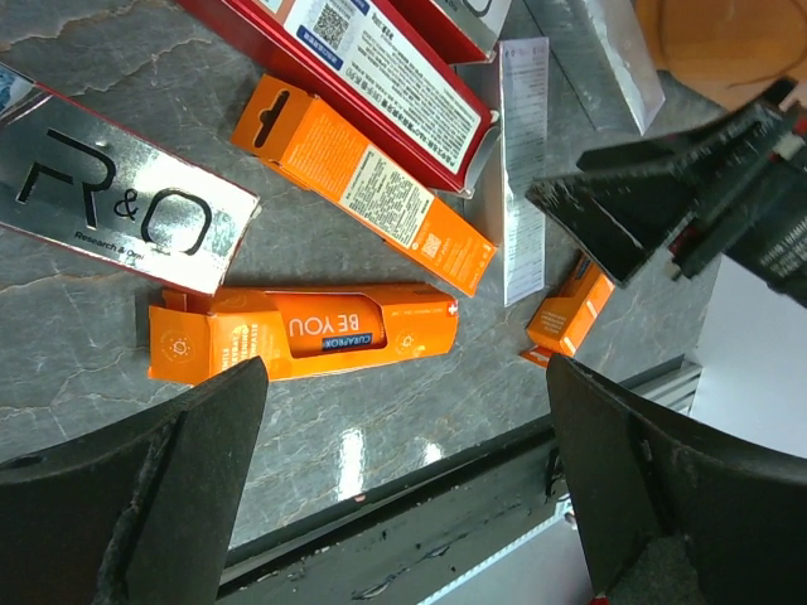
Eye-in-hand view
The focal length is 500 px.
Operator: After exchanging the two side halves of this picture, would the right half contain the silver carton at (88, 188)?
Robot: yes
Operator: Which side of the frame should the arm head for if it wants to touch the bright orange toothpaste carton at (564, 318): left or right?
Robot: right
